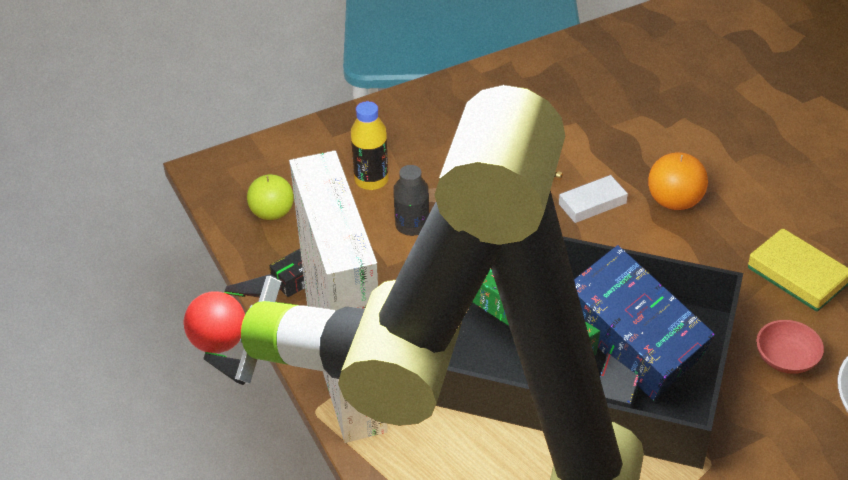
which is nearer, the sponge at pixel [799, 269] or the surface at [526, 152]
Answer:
I'd say the surface at [526, 152].
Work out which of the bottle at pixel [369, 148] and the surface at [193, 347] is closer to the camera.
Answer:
That's the bottle at pixel [369, 148].
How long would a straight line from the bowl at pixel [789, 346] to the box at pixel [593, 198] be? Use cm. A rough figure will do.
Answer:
Looks like 35 cm.
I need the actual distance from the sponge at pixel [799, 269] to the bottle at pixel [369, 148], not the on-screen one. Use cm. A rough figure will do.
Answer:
Around 61 cm, point to point.
